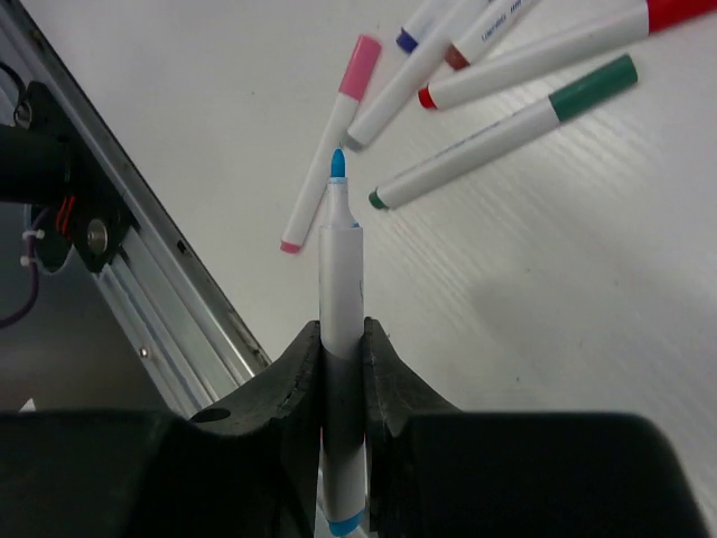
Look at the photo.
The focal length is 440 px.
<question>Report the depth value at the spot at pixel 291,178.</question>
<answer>25.8 cm</answer>
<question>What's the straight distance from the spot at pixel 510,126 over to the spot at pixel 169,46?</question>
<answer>25.5 cm</answer>
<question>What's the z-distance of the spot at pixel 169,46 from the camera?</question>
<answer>31.2 cm</answer>
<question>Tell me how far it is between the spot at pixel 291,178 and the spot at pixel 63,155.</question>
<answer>23.7 cm</answer>
